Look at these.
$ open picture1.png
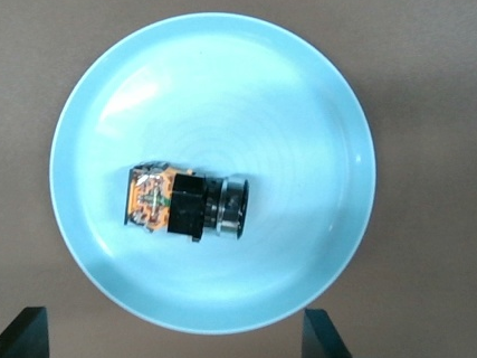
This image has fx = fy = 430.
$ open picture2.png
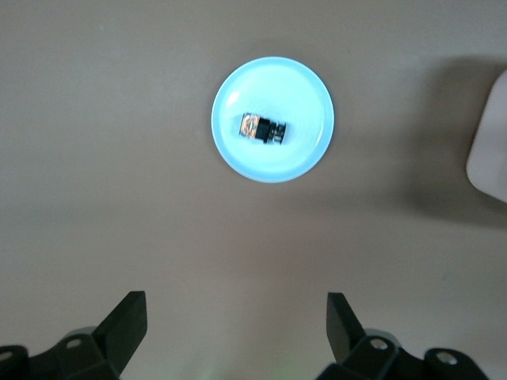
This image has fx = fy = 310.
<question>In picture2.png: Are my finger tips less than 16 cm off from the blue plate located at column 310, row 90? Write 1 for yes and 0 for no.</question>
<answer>0</answer>
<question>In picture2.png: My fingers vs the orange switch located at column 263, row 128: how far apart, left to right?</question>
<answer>Right by 2.1 cm.</answer>
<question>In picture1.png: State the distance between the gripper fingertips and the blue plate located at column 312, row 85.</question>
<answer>15.5 cm.</answer>
